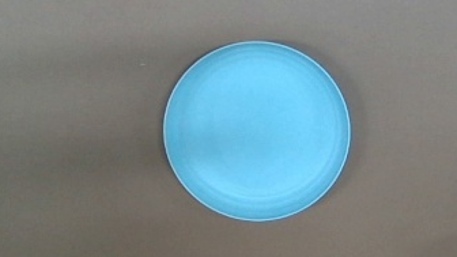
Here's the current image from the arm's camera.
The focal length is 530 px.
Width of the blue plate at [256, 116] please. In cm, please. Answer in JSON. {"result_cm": 20.2}
